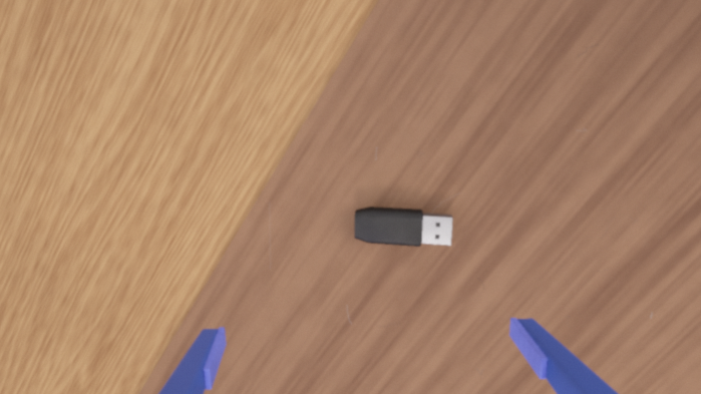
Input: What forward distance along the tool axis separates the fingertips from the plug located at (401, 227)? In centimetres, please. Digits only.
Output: 7.7
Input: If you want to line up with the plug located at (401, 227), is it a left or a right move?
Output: right
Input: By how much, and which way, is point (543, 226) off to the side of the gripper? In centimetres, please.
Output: right: 7.8
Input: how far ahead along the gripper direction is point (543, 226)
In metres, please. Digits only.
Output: 0.075
